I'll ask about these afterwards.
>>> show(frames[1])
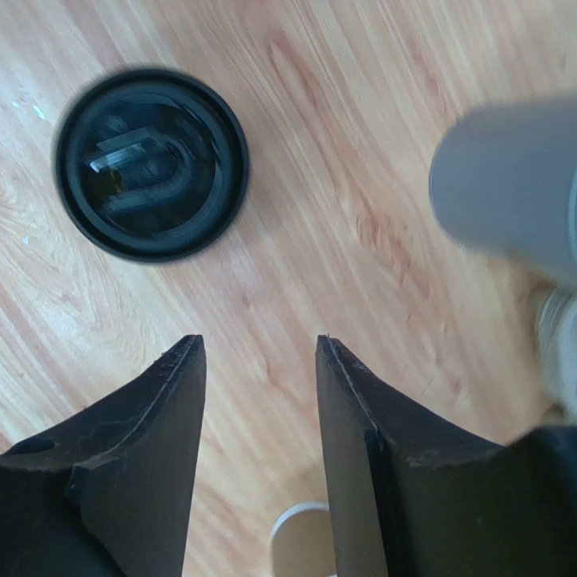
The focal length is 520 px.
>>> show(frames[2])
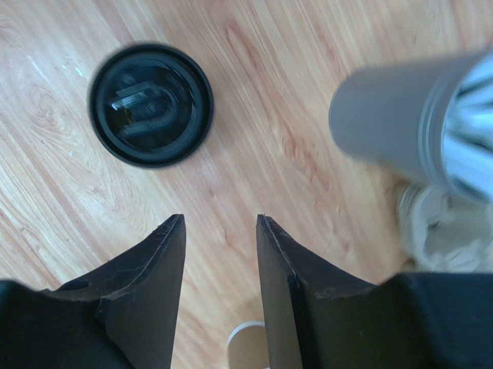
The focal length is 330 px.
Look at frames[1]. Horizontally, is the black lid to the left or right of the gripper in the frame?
Left
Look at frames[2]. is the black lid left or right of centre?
Left
